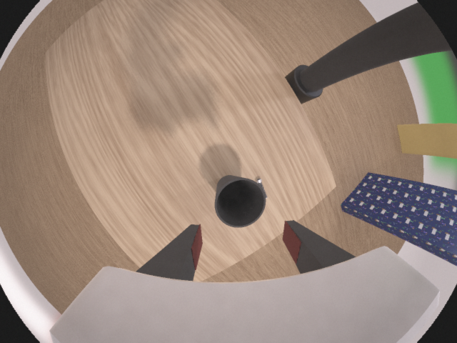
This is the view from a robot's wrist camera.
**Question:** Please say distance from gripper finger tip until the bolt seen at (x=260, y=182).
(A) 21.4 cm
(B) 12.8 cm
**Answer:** (A) 21.4 cm

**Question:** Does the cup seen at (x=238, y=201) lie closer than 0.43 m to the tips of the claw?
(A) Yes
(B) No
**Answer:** (A) Yes

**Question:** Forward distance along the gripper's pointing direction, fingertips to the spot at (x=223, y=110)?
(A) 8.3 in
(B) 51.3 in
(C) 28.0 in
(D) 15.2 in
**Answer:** (A) 8.3 in

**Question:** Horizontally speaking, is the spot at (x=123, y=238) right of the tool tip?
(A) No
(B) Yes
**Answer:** (A) No

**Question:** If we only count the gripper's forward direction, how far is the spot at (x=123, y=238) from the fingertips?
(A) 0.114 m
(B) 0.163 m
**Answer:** (B) 0.163 m

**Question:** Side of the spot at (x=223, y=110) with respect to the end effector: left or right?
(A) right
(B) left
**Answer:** (B) left

